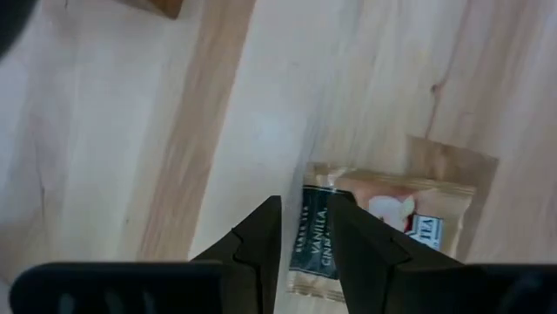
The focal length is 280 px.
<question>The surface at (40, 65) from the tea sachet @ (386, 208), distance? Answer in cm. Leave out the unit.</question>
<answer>21.3</answer>
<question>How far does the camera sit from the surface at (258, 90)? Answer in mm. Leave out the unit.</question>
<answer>144</answer>
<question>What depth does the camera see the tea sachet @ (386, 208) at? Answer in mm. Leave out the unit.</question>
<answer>129</answer>
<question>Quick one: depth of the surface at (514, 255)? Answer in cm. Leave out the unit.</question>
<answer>12.4</answer>
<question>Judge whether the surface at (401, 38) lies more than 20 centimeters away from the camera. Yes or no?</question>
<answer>No</answer>
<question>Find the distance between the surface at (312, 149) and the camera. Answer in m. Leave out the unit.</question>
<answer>0.140</answer>
